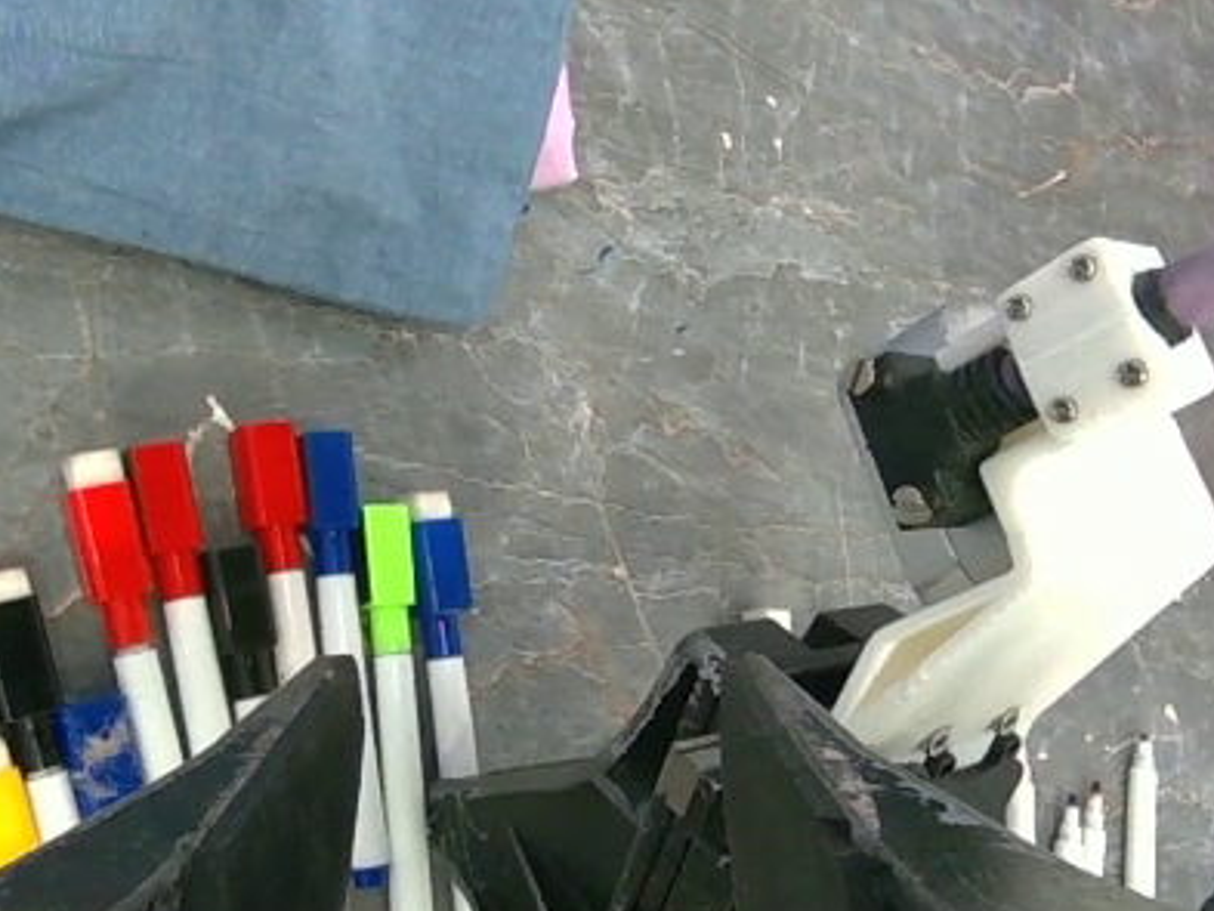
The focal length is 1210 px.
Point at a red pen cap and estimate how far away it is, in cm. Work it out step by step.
Position in the image: (115, 575)
Endpoints: (88, 455), (132, 648)
Apparent size = √((132 - 88)² + (648 - 455)²) = 198 px
Real size ≈ 4.1 cm
Depth = focal length × real size / apparent size = 1210 × 4.1 / 198 = 25.1 cm
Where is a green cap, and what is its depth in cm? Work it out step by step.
Position in the image: (390, 523)
Endpoints: (386, 503), (395, 651)
Apparent size = √((395 - 386)² + (651 - 503)²) = 148 px
Real size ≈ 3.4 cm
Depth = focal length × real size / apparent size = 1210 × 3.4 / 148 = 27.8 cm
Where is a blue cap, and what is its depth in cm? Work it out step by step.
Position in the image: (328, 446)
Endpoints: (329, 429), (336, 571)
Apparent size = √((336 - 329)² + (571 - 429)²) = 142 px
Real size ≈ 3.2 cm
Depth = focal length × real size / apparent size = 1210 × 3.2 / 142 = 27.3 cm
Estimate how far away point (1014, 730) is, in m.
0.204
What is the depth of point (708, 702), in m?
0.188
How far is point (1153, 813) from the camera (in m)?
0.421
